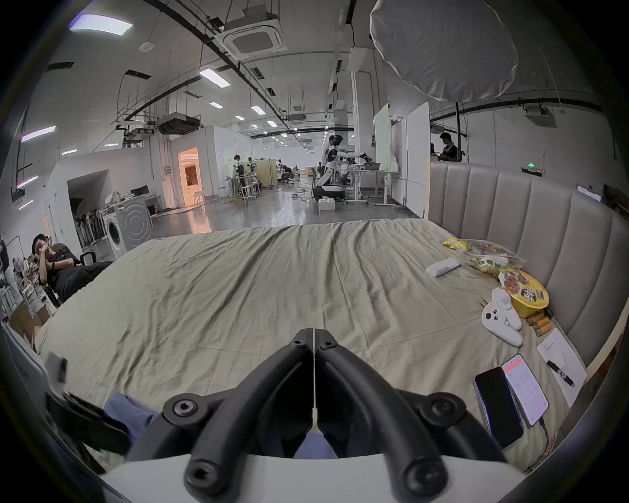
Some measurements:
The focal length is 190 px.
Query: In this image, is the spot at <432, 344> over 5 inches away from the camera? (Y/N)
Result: Y
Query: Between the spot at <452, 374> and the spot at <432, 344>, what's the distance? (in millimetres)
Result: roughly 78 millimetres
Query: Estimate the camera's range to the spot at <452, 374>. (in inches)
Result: roughly 8.5 inches
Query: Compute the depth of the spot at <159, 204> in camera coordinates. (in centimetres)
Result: roughly 540.1 centimetres
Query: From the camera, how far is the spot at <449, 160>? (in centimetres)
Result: roughly 280.3 centimetres
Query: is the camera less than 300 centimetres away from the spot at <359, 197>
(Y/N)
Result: N
